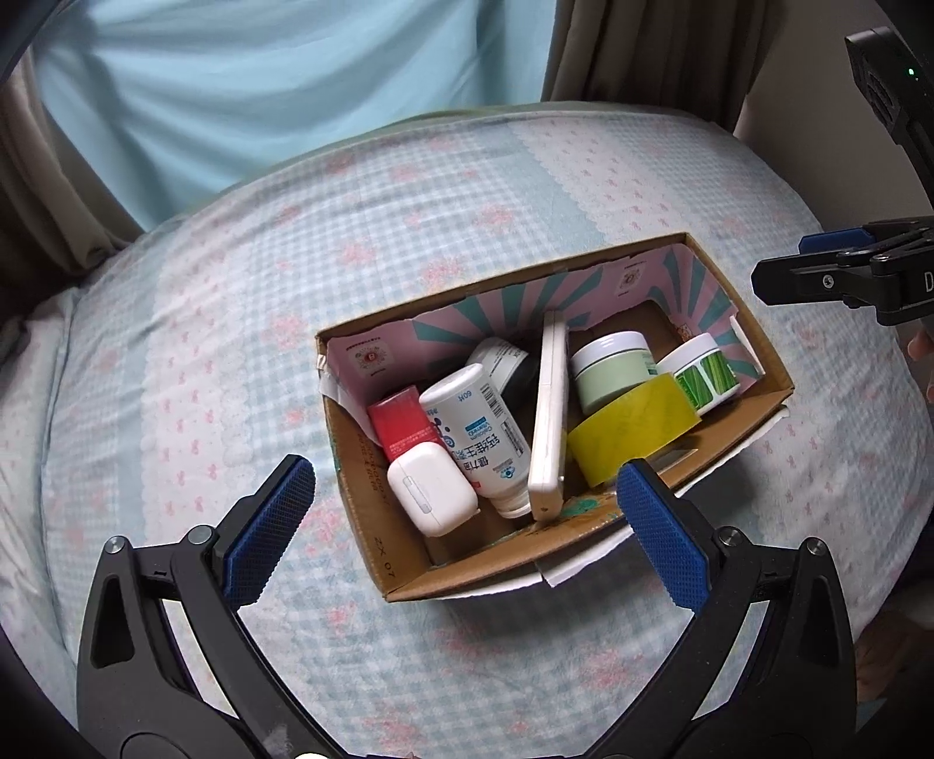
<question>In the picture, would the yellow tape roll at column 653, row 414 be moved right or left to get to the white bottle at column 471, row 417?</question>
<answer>Left.</answer>
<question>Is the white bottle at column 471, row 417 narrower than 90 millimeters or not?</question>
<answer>Yes.</answer>
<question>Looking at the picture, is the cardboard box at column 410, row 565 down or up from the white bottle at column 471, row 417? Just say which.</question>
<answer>Down.</answer>
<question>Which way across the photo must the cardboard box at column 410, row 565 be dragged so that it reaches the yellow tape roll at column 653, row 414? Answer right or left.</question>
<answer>Right.</answer>
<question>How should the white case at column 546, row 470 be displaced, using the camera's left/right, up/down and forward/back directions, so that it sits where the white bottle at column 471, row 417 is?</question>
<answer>Left by 41 millimeters, up by 25 millimeters, forward by 31 millimeters.</answer>
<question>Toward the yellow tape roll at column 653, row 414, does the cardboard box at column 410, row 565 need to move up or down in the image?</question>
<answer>Up.</answer>
